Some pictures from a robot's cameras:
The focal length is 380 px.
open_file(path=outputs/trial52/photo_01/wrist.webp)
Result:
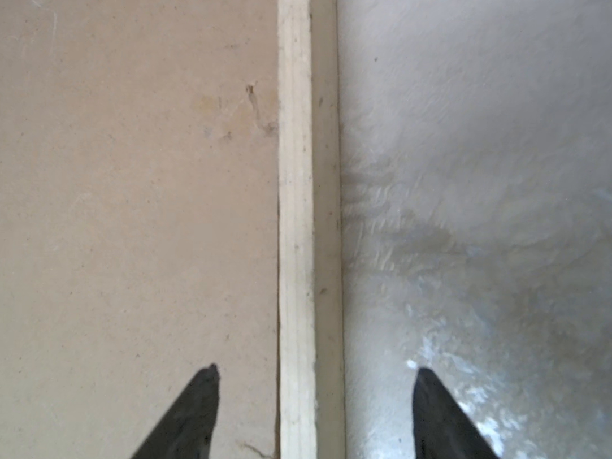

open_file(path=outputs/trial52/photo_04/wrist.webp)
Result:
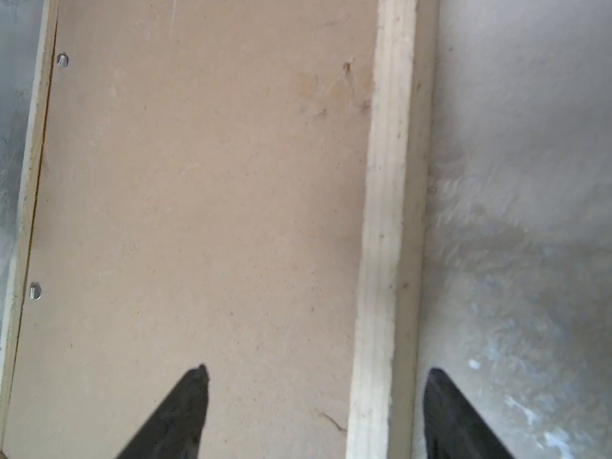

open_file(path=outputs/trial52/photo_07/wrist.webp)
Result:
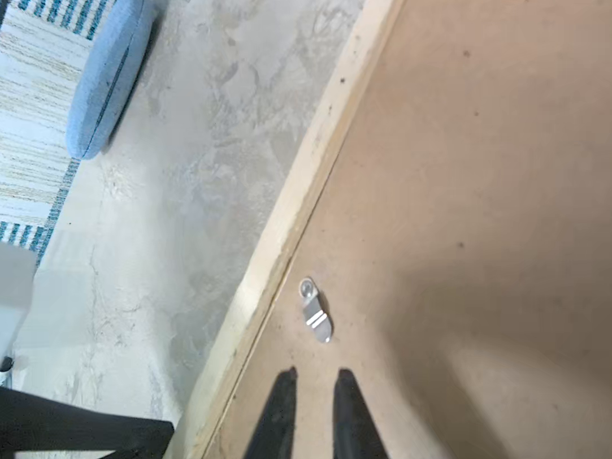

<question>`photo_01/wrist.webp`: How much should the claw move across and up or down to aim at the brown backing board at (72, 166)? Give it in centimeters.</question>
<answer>You'd go 12.6 cm left and 0.2 cm up.</answer>
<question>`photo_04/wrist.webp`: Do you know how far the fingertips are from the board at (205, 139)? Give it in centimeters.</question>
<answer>Roughly 13.9 cm.</answer>
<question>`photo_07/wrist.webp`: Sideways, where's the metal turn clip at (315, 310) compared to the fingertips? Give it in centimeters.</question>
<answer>It comes to 0.2 cm right.</answer>
